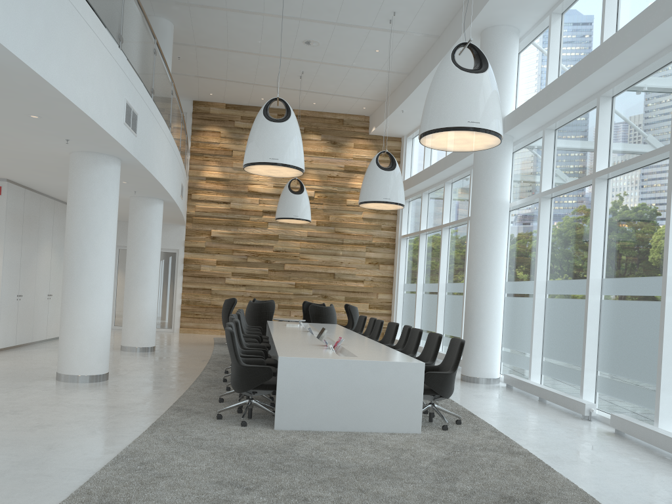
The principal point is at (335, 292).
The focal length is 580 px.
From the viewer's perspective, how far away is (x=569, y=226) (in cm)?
864

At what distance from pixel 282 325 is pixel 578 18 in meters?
6.95

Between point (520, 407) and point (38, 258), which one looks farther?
point (38, 258)

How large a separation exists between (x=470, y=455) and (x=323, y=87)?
1204cm

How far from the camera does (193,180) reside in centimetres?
1677

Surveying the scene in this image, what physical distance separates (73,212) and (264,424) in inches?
163

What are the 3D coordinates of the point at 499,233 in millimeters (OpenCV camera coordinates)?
(2803, -1010, 9962)

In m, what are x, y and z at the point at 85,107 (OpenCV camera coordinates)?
(-2.58, -1.90, 5.99)

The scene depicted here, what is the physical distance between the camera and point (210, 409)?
6.57 m

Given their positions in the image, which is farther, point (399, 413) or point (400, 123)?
point (400, 123)

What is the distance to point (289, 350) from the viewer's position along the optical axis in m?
6.46

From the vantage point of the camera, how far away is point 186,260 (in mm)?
16732

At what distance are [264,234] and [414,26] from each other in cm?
749

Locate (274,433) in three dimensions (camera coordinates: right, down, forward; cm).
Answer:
(-59, 137, 563)

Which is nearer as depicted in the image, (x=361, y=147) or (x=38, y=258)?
(x=38, y=258)

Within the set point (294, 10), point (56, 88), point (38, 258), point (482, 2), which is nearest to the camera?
point (56, 88)

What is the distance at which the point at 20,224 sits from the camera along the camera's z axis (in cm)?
1096

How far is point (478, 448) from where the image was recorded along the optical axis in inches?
216

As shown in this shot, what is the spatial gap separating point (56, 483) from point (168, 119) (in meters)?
8.18

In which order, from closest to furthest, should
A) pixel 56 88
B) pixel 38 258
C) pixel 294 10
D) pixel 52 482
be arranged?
pixel 52 482, pixel 56 88, pixel 294 10, pixel 38 258

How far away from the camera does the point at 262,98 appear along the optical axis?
637 inches

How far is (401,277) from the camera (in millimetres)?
17059

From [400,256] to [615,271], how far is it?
983cm
